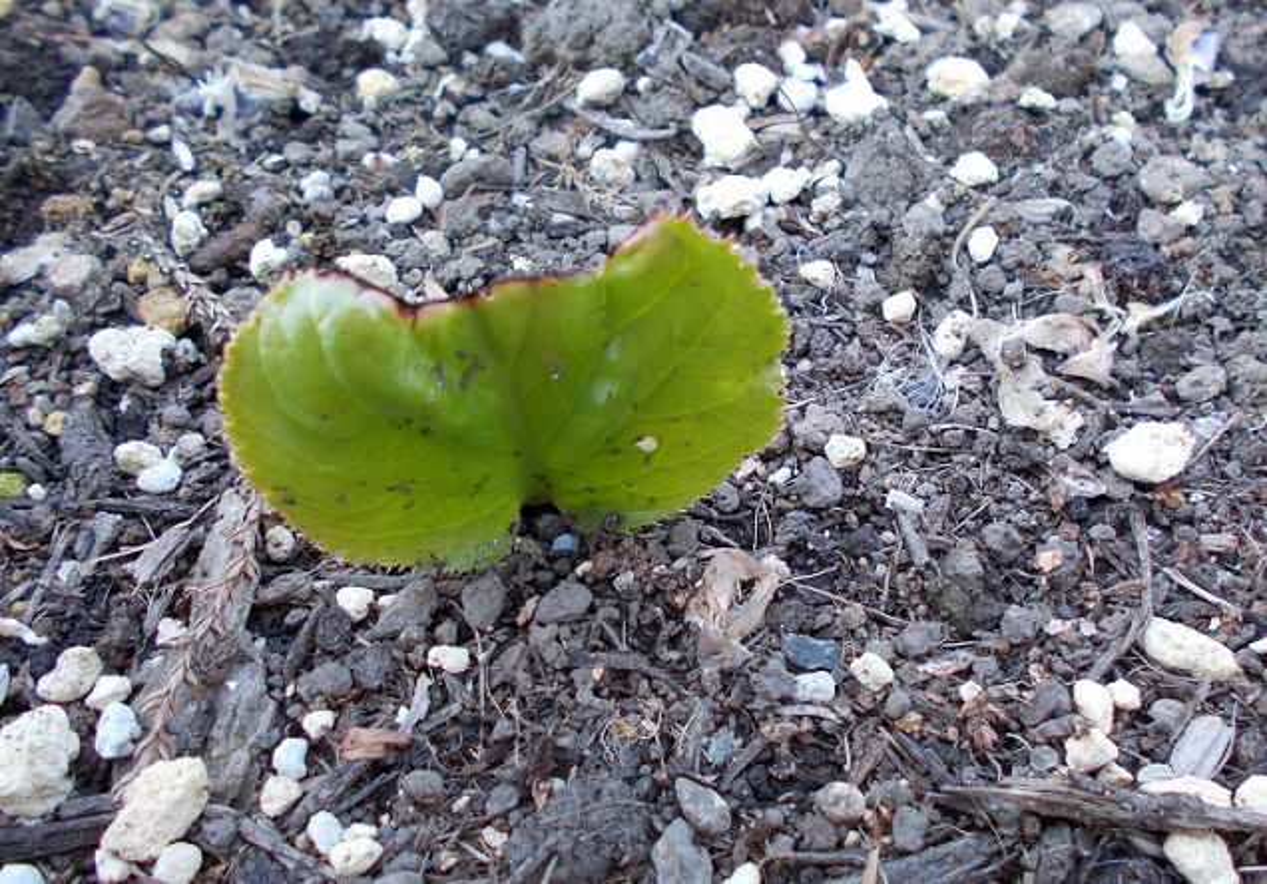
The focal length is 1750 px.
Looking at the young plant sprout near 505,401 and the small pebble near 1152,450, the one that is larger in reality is the young plant sprout.
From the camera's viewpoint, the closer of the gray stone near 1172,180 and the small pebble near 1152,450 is the small pebble.
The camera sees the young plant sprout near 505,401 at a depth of 18.1 cm.
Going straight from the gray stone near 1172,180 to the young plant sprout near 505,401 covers 11.5 cm.
